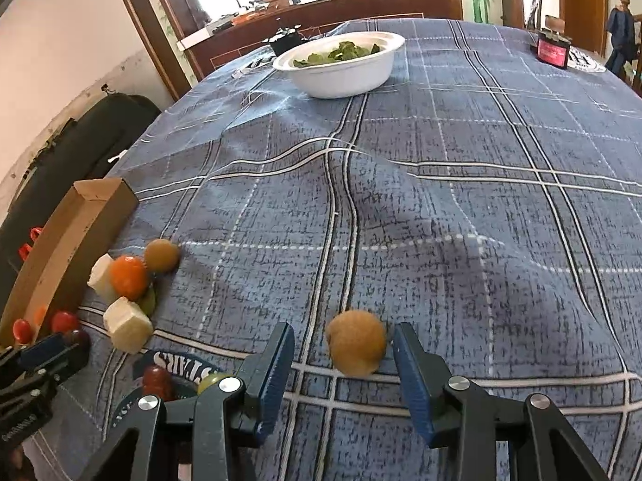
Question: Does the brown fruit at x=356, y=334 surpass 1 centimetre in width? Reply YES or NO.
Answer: YES

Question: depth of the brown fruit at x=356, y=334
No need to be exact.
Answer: 11 centimetres

